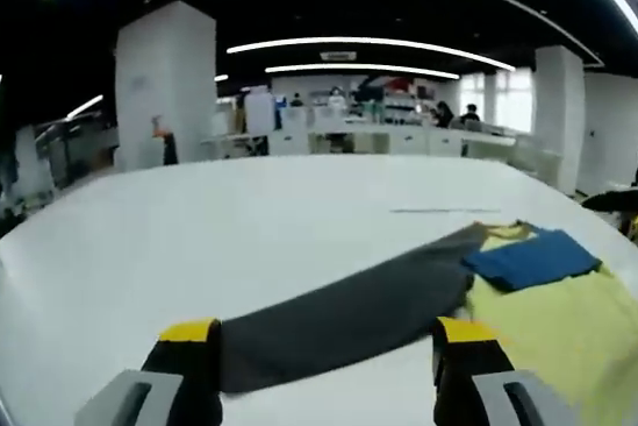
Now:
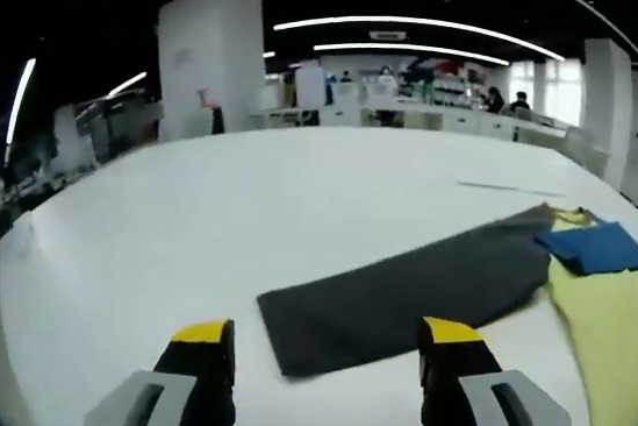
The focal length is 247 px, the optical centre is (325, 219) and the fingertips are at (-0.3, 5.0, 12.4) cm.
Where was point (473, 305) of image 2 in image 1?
[396, 327]
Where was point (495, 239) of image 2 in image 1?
[419, 264]
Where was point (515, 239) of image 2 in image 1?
[440, 263]
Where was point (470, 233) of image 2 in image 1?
[395, 260]
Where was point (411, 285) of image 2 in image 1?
[339, 312]
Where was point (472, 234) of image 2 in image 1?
[396, 261]
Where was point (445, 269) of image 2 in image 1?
[368, 296]
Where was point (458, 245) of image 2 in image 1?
[379, 273]
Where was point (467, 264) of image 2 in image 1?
[389, 291]
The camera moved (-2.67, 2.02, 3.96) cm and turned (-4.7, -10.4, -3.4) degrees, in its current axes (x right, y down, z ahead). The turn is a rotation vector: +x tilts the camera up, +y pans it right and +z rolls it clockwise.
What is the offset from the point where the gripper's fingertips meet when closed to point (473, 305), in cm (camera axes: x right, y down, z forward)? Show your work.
Match in image 1: (396, 327)
Lens distortion: too large to triangulate
Estimated depth ≈ 17.9 cm
Right of the camera ≈ 13.0 cm
Down from the camera ≈ 7.6 cm
From the fingertips = (right, down, depth) − fingertips = (13.0, 7.6, 17.9) − (-0.3, 5.0, 12.4) = (13.3, 2.6, 5.5) cm
Is that point where the fingertips would close? no
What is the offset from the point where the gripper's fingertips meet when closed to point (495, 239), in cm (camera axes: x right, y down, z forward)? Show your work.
Match in image 1: (419, 264)
Lens distortion: too large to triangulate
Estimated depth ≈ 24.5 cm
Right of the camera ≈ 20.5 cm
Down from the camera ≈ 2.4 cm
From the fingertips = (right, down, depth) − fingertips = (20.5, 2.4, 24.5) − (-0.3, 5.0, 12.4) = (20.8, -2.6, 12.1) cm
Is that point where the fingertips would close? no
